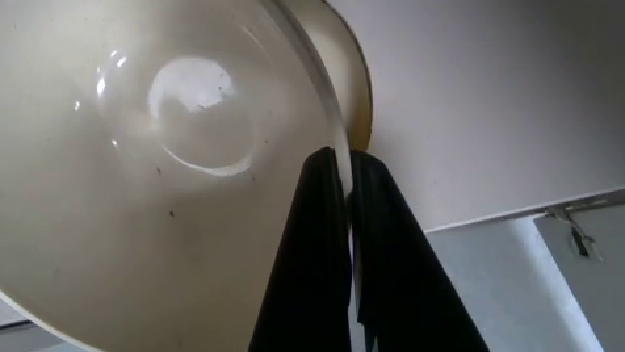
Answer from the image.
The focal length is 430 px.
Estimate the camera's range to the spot at pixel (208, 326). Report lengths in millimetres. No need to be exact. Use a full sentence.
Answer: In camera coordinates, the spot at pixel (208, 326) has a depth of 170 mm.
Which is further into the scene, the spot at pixel (79, 300) or the spot at pixel (538, 20)? Use a full sentence.
Answer: From the camera's viewpoint, the farther of the spot at pixel (79, 300) and the spot at pixel (538, 20) is the spot at pixel (538, 20).
The spot at pixel (208, 46) is how far from the camera? Report lengths in millimetres. No need to be exact. Use a full sentence.
Answer: From the lens, the spot at pixel (208, 46) is about 177 mm away.
What's the range from the camera to the spot at pixel (280, 135)? Report lengths in millimetres. No need to be exact. Use a full sentence.
Answer: The camera is separated from the spot at pixel (280, 135) by 177 mm.
What is the distance between the camera and the spot at pixel (237, 201)? Report lengths in millimetres. No need to be exact. Use a full sentence.
Answer: The spot at pixel (237, 201) has a depth from the camera of 195 mm.
